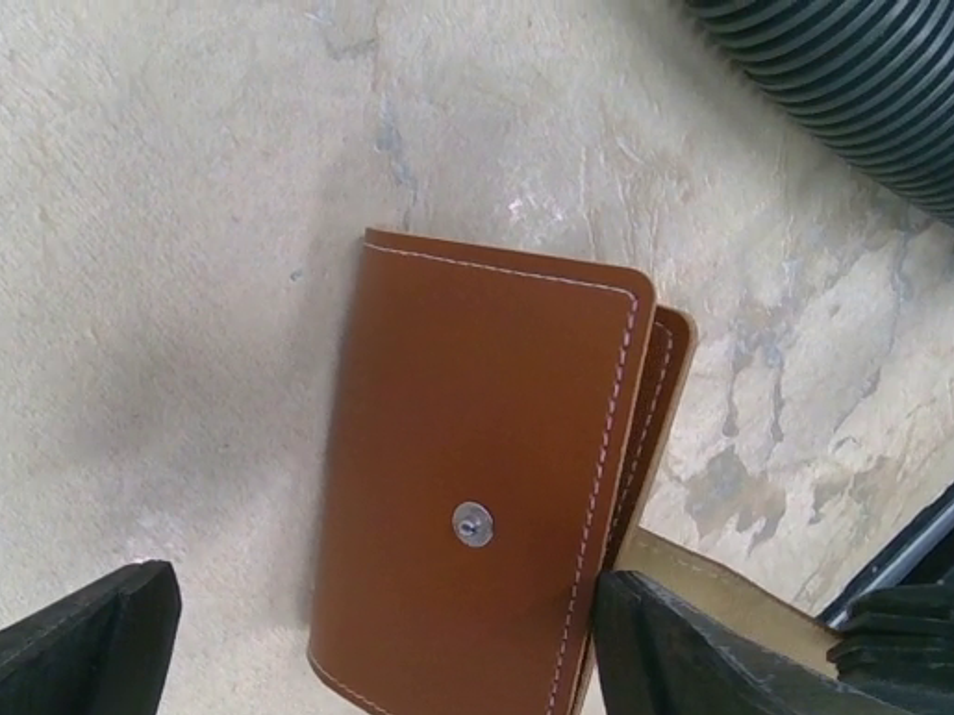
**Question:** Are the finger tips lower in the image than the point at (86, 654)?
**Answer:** no

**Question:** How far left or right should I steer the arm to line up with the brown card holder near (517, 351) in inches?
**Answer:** 1.0 inches to the right

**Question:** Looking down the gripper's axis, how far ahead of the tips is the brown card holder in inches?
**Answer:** 1.2 inches

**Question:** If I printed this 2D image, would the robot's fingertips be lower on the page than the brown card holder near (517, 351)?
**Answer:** yes

